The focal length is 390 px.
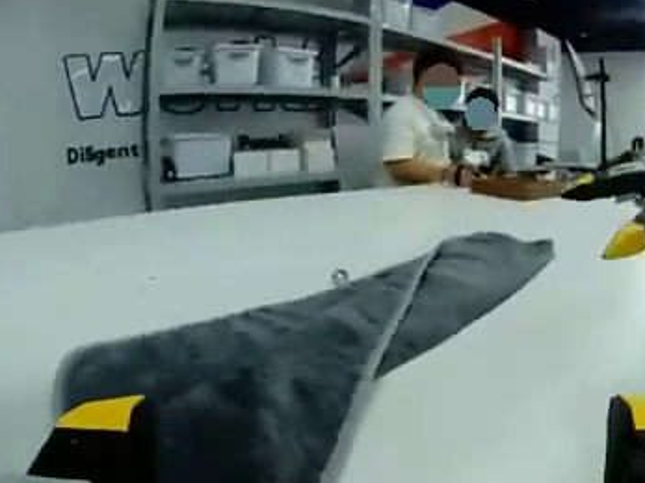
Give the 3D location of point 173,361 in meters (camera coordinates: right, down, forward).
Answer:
(-0.136, 0.107, 0.326)

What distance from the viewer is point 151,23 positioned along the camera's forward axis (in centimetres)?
230.3

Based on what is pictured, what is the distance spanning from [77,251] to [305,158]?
2.265m

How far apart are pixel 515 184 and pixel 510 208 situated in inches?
8.69

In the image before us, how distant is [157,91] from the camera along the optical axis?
6.347 ft

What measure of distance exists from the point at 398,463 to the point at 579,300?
0.359 m

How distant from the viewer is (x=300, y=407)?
0.266 m

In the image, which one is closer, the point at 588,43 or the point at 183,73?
the point at 183,73

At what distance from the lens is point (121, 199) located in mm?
2520

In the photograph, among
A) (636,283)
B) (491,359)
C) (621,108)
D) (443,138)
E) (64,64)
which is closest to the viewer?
(491,359)

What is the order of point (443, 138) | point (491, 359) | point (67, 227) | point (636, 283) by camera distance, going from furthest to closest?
1. point (443, 138)
2. point (67, 227)
3. point (636, 283)
4. point (491, 359)

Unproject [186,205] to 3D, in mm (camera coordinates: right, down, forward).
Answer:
(-960, -246, 2649)

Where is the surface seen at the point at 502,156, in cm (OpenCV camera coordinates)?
(116.3, -55.2, 232.4)

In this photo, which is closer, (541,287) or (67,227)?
(541,287)

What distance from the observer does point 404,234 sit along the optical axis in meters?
0.781

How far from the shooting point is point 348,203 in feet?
3.856

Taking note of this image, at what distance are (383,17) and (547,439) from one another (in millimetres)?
3079

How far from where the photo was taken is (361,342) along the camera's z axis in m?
0.351

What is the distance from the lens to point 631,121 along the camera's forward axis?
434.5 centimetres

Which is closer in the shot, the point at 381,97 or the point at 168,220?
the point at 168,220

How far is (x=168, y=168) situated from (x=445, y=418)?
2479 mm

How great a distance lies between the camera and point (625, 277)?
480 mm

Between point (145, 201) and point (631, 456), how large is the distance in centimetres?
290.1
